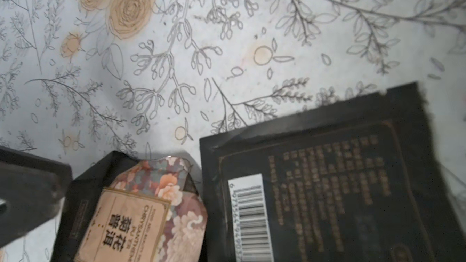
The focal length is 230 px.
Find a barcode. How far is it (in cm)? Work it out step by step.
Position in the image: (254, 256)
Edge pixels: (233, 226), (268, 221)
Size in the image = sqrt((268 - 233)^2 + (226 - 221)^2) = 35 px
True size ≈ 1.5 cm
Distance from the camera = focal length * true size / size in the image = 230 * 1.5 / 35 = 9.9 cm
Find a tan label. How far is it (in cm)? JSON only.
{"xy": [118, 248], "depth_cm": 10.9}
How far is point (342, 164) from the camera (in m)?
0.088
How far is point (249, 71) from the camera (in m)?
0.114
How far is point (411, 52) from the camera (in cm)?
8.9
